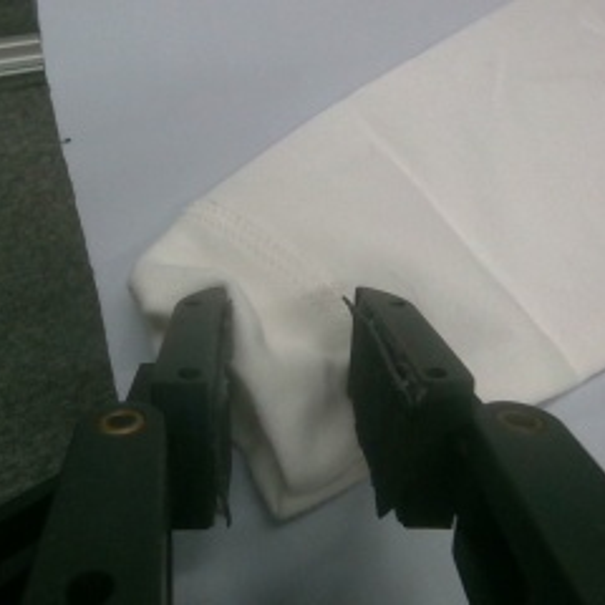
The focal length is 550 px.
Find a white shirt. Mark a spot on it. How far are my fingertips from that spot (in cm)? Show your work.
Where the fingertips would meet: at (284, 339), depth ≈ 11.4 cm
White shirt: at (512, 190), depth ≈ 14.3 cm
Forward = object depth - fingertip depth = 14.3 - 11.4 = 2.9 cm
Right of the fingertips ≈ 6.2 cm
Down from the fingertips ≈ -3.7 cm
Straight-line distance = sqrt(forward^2 + right^2 + down^2) = sqrt(2.9^2 + 6.2^2 + (-3.7)^2) = 7.8 cm
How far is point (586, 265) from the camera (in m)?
0.135
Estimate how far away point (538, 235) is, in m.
0.137
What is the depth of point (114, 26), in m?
0.154
